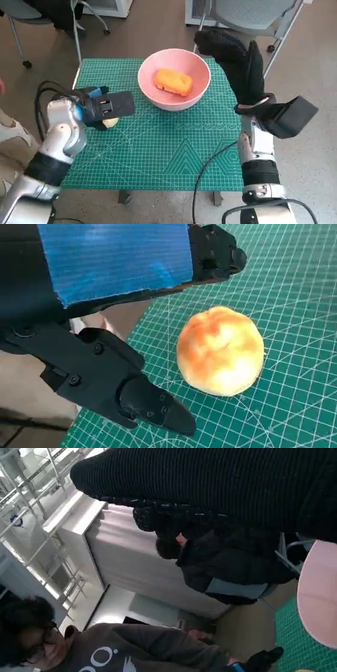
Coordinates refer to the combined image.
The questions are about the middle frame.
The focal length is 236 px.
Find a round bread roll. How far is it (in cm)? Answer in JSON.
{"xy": [221, 350], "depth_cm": 18.0}
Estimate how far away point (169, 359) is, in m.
0.248
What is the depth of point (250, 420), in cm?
18.6
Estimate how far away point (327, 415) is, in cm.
16.8
